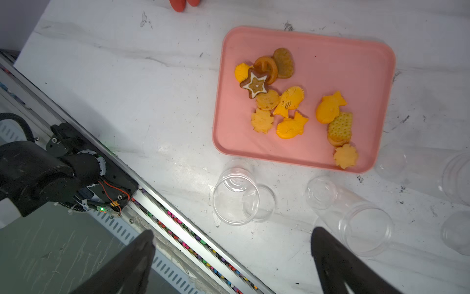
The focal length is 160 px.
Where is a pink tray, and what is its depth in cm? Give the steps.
Pixel: (350, 65)
Endpoints: (218, 86), (386, 110)
Apparent size = √((386 − 218)² + (110 − 86)²) = 170 px
Actual size ≈ 31.0 cm
Distance = focal length × actual size ÷ apparent size = 160 × 31.0 ÷ 170 = 29.2 cm
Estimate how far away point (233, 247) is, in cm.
34.5
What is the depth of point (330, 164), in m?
0.318
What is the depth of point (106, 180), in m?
0.340
